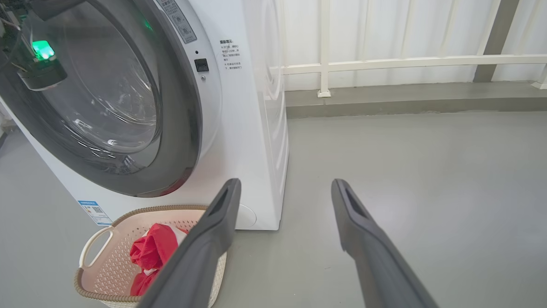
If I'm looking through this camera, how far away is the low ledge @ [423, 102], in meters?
1.161 m
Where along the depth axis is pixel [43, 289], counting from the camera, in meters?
0.594 m
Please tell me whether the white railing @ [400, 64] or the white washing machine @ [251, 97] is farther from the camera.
The white railing
